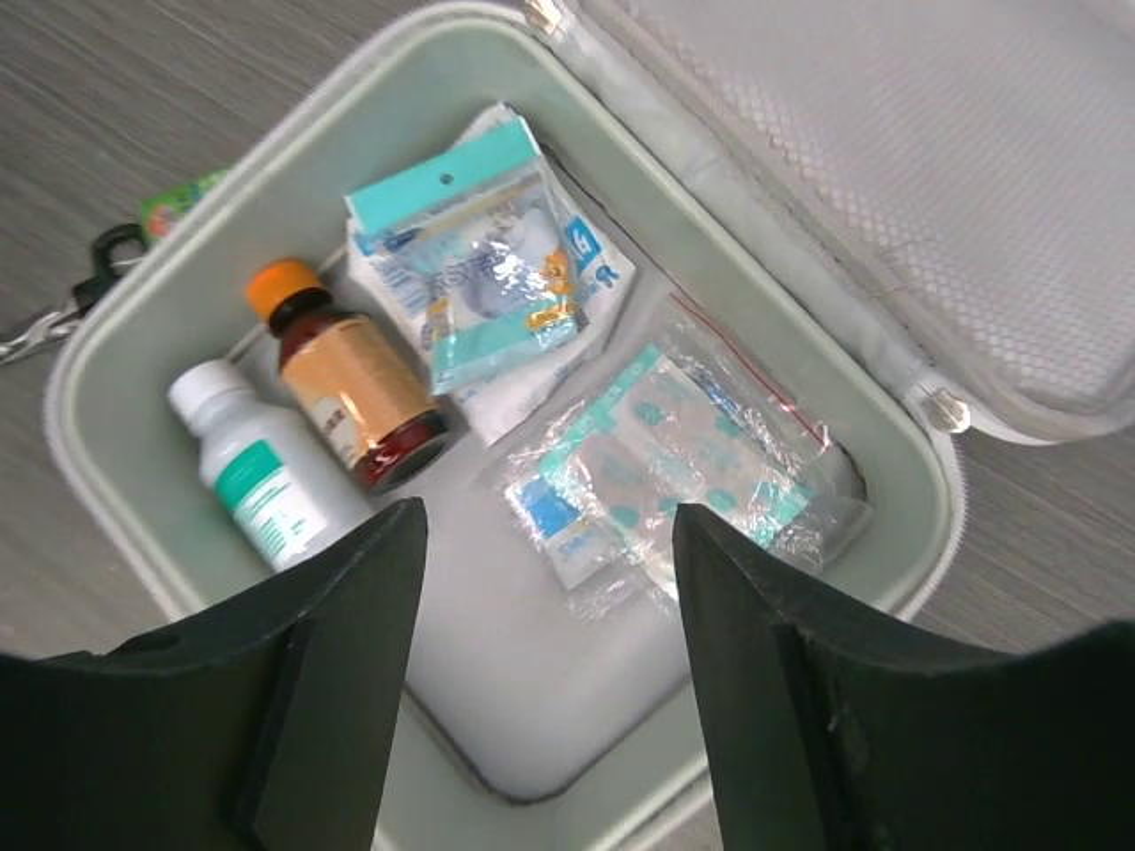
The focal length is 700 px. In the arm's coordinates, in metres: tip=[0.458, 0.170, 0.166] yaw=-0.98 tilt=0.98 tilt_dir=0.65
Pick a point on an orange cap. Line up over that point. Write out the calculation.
Orange cap: at (282, 286)
Where the gripper would land: (584, 513)
Error right in the picture ≈ -0.120 m
Error up in the picture ≈ 0.091 m
Picture right, in the arm's axes = (cos(yaw), sin(yaw)) = (cos(-0.98), sin(-0.98)) = (0.557, -0.830)
Picture up, in the arm's axes = (-sin(yaw), cos(yaw)) = (0.830, 0.557)
Move = error right × picture right + error up × picture up = -0.120 × (0.557, -0.830) + 0.091 × (0.830, 0.557) = (0.009, 0.150) m
Target = tip + move = (0.458, 0.170) + (0.009, 0.150) = (0.467, 0.320) m
Distance to move = √(0.009² + 0.150²) = 0.150 m
Already lined up (within 0.02 m)? 0.150 ≥ 0.02, so no
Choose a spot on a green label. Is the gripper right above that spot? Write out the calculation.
Green label: at (258, 468)
Where the gripper would land: (584, 513)
Error right in the picture ≈ -0.123 m
Error up in the picture ≈ 0.018 m
Picture right, in the arm's axes = (cos(yaw), sin(yaw)) = (cos(-0.98), sin(-0.98)) = (0.557, -0.830)
Picture up, in the arm's axes = (-sin(yaw), cos(yaw)) = (0.830, 0.557)
Move = error right × picture right + error up × picture up = -0.123 × (0.557, -0.830) + 0.018 × (0.830, 0.557) = (-0.054, 0.112) m
Target = tip + move = (0.458, 0.170) + (-0.054, 0.112) = (0.404, 0.282) m
Distance to move = √((-0.054)² + 0.112²) = 0.124 m
Lined up (within 0.02 m)? 0.124 ≥ 0.02, so no
